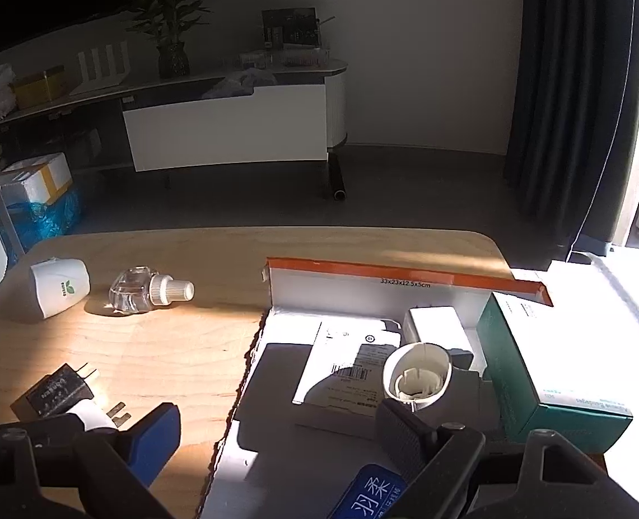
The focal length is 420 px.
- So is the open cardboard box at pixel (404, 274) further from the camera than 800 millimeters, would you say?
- no
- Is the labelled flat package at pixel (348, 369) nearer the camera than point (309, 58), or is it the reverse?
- the labelled flat package at pixel (348, 369)
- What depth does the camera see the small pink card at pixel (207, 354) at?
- no small pink card visible
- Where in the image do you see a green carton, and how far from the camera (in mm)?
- (550, 369), 182 millimeters
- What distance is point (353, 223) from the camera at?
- ~1254 millimeters
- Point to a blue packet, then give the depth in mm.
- (368, 495), 182 millimeters
